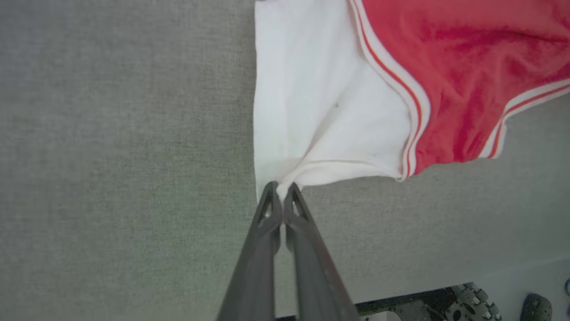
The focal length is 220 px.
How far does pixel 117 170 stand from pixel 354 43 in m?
0.16

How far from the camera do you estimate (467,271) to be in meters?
0.18

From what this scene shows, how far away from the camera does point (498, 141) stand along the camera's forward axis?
168 mm

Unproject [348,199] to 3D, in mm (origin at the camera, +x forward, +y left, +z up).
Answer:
(154, -45, -32)

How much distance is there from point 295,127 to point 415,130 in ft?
0.28

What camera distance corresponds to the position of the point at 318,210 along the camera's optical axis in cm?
15.1

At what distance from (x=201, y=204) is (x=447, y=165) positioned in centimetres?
18.0

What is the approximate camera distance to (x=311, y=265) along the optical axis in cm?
6.2

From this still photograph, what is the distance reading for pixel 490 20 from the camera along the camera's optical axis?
0.495 feet

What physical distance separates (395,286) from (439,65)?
17.3cm

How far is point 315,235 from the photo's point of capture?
0.233 feet

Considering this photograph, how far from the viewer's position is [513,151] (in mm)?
175

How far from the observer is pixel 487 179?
0.17 meters

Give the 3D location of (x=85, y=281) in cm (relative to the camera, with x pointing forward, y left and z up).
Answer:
(12.7, 12.1, -7.7)

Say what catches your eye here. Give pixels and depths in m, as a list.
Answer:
- garment [320, 115]: 0.133 m

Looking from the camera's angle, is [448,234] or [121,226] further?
[448,234]

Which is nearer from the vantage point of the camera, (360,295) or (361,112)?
(361,112)

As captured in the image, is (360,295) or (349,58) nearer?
(349,58)
